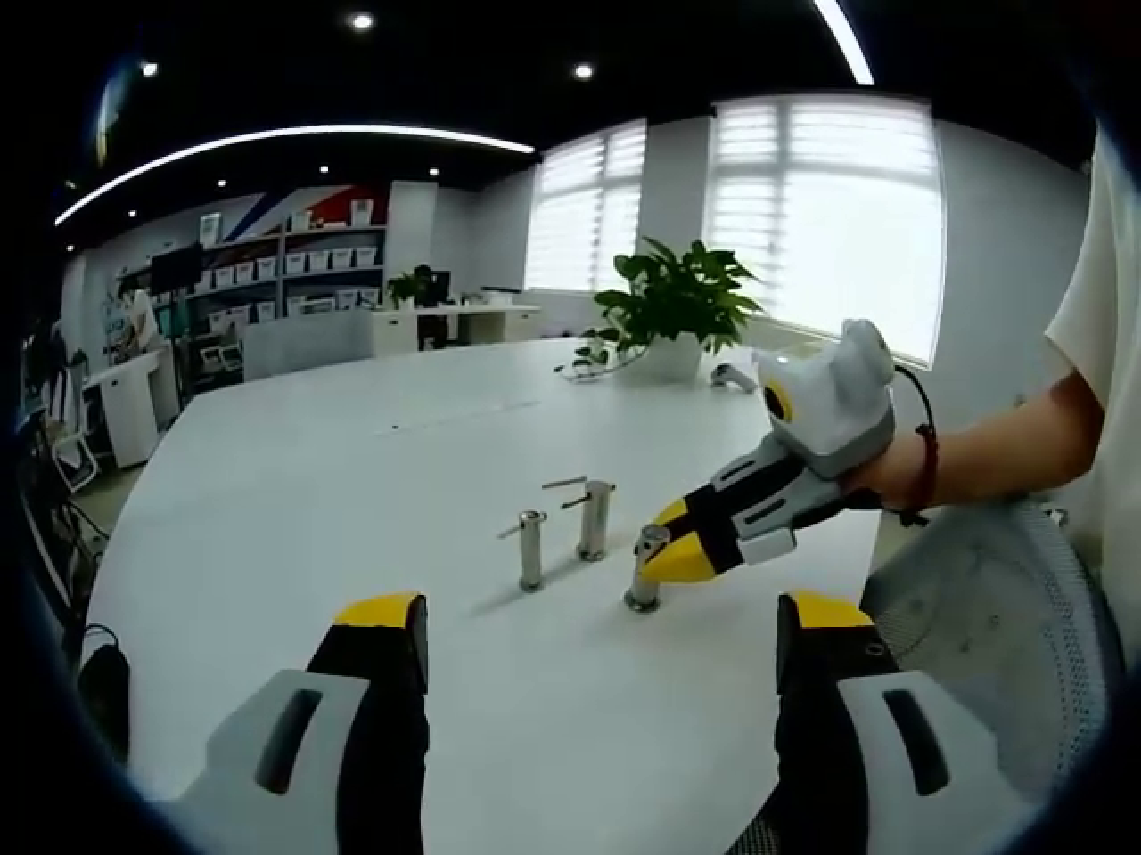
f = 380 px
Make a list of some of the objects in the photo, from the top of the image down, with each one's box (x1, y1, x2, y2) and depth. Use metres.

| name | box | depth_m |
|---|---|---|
| white window blind | [524, 121, 645, 292] | 3.359 |
| white storage bin | [351, 200, 374, 226] | 3.656 |
| green potted plant | [572, 237, 763, 381] | 0.840 |
| white storage bin | [332, 248, 353, 269] | 3.747 |
| white storage bin | [308, 249, 330, 273] | 3.525 |
| green potted plant | [387, 265, 430, 308] | 2.938 |

